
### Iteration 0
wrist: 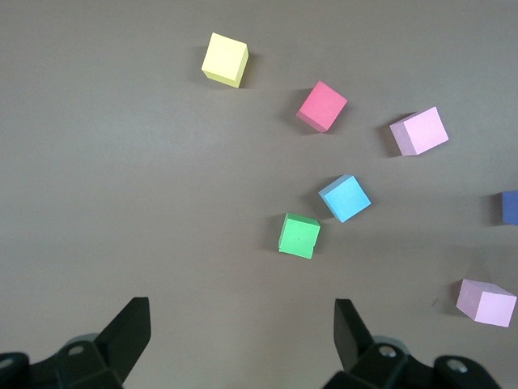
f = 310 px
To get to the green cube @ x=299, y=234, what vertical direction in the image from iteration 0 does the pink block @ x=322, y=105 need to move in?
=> down
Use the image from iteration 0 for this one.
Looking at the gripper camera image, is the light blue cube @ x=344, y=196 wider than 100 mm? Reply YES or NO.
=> NO

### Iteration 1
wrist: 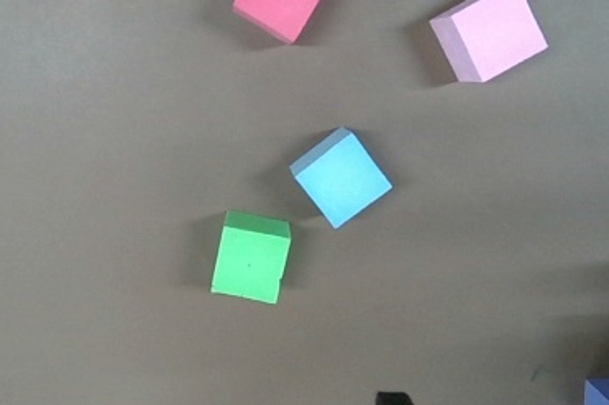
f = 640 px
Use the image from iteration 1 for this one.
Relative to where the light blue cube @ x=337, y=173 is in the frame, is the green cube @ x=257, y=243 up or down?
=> down
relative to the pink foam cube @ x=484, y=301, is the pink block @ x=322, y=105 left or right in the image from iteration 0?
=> left
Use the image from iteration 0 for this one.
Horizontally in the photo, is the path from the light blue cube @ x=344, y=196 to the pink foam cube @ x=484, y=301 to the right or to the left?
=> right
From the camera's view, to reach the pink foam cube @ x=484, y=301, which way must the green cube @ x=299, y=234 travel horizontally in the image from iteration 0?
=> right
